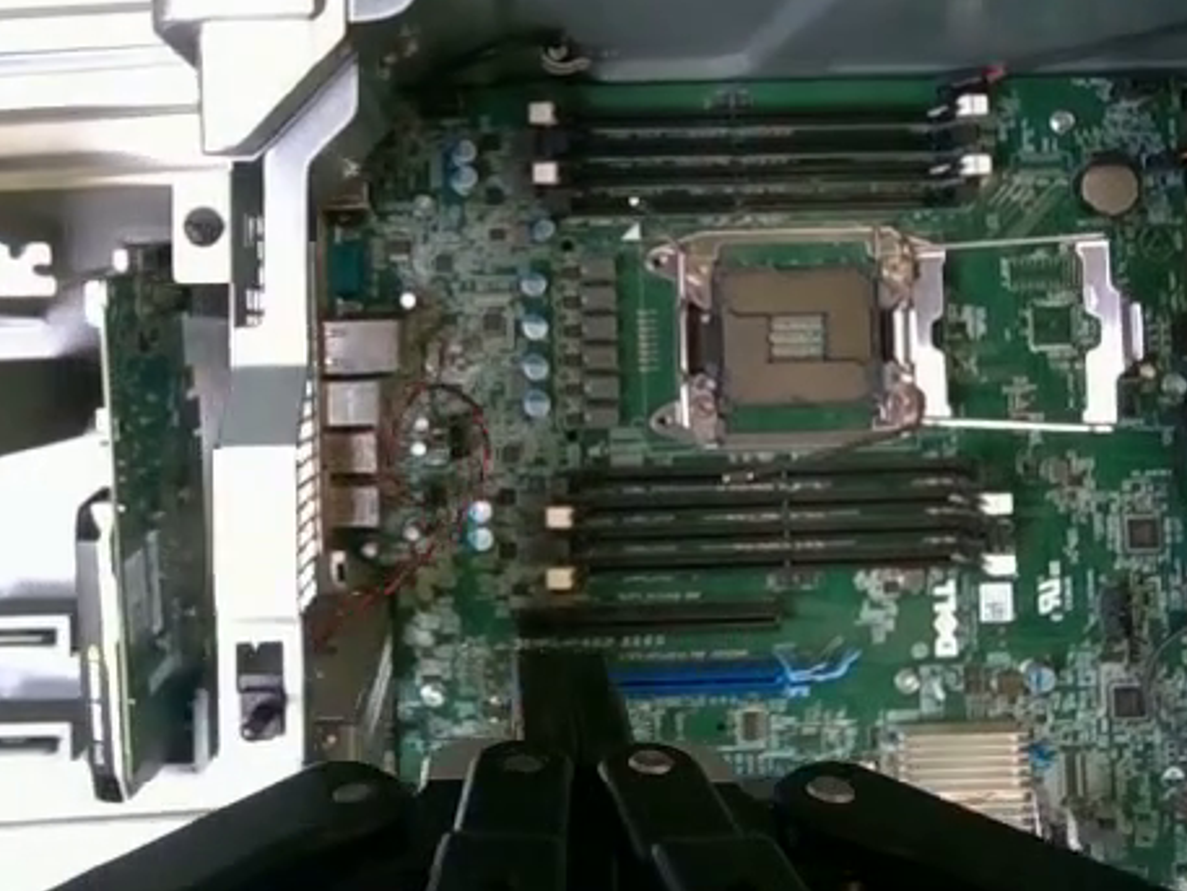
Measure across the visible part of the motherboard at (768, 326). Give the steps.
Real size ≈ 24.5 cm
Endpoints: (766, 778), (770, 81)
Apparent size = sqrt((770 - 766)^2 + (778 - 81)^2) = 697 px
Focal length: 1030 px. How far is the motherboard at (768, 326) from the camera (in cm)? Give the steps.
Distance = focal length * real size / apparent size = 1030 * 24.5 / 697 = 36.2 cm
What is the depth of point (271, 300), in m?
0.23
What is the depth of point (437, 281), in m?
0.36
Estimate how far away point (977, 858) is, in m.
0.09
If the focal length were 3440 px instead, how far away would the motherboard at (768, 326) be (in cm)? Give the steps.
Distance = focal length * real size / apparent size = 3440 * 24.5 / 697 = 120.9 cm
